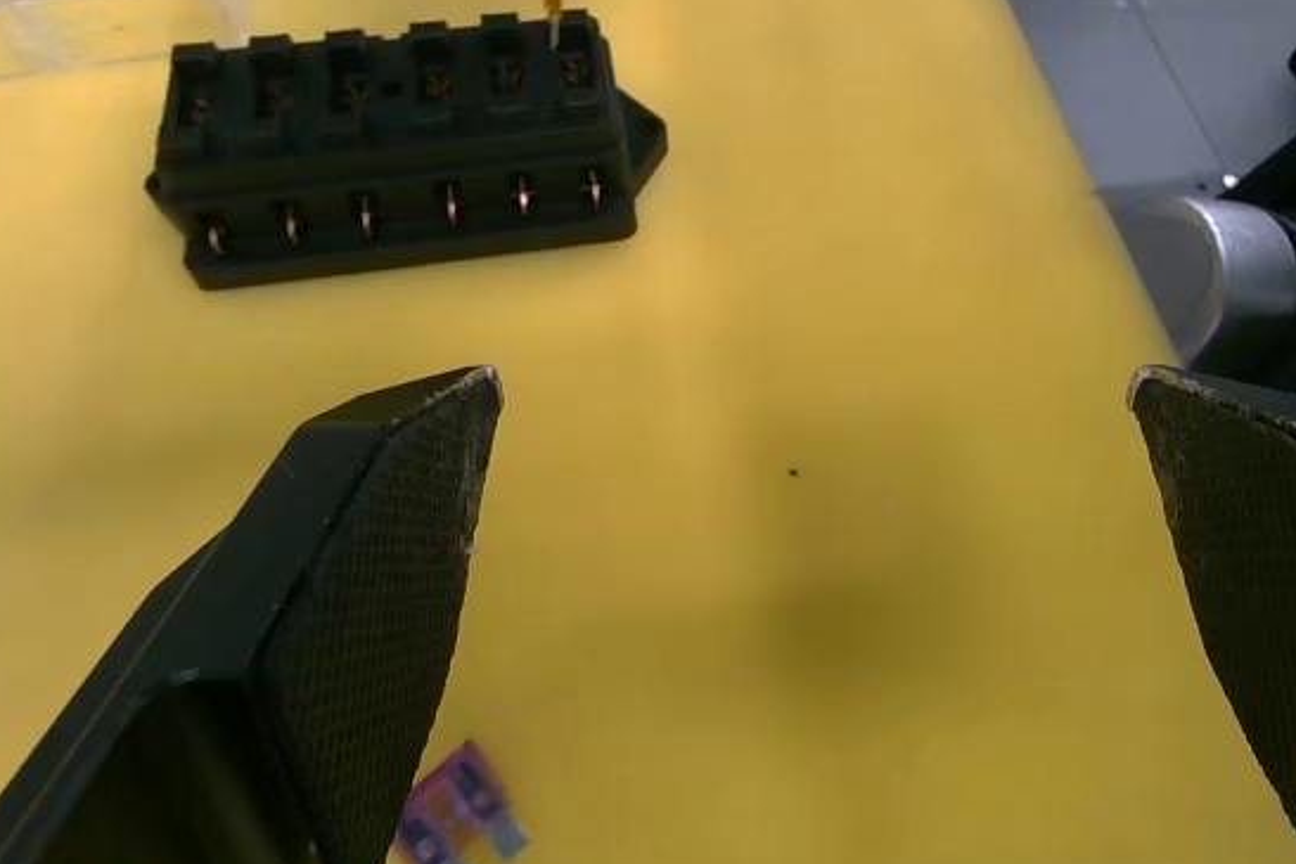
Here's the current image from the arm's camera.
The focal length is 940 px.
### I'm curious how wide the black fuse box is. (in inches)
Approximately 1.8 inches.

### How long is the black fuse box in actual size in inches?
Approximately 3.9 inches.

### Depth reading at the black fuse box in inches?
Approximately 7.0 inches.

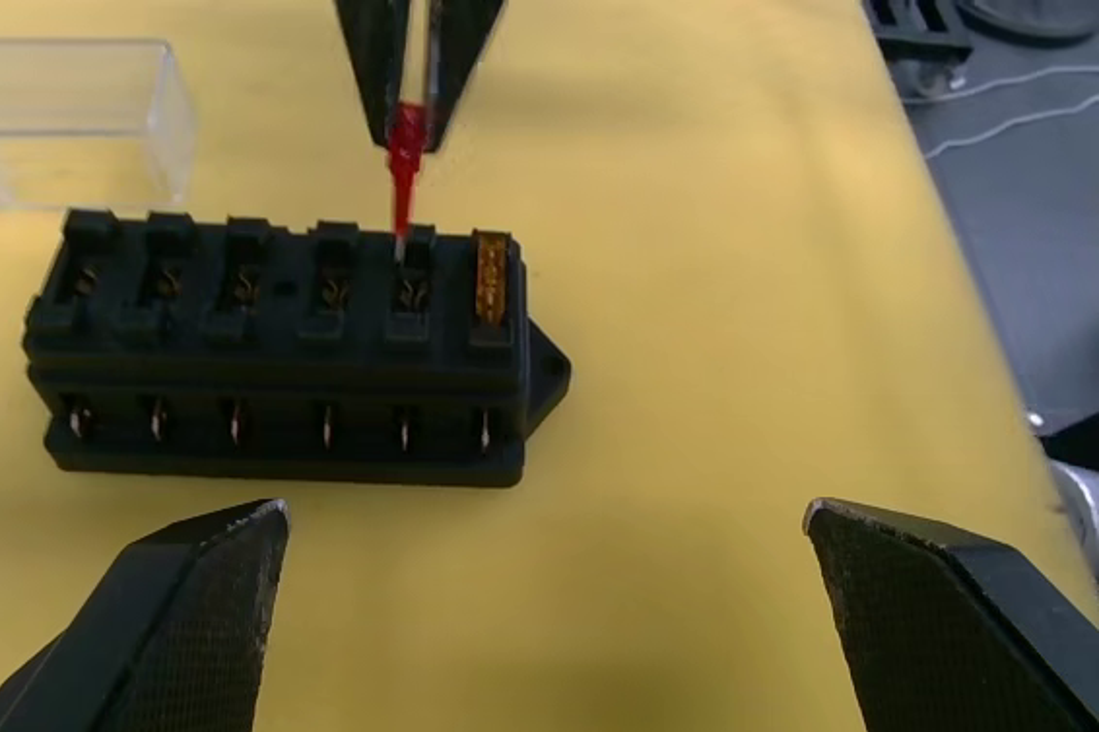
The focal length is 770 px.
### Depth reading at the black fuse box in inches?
Approximately 5.3 inches.

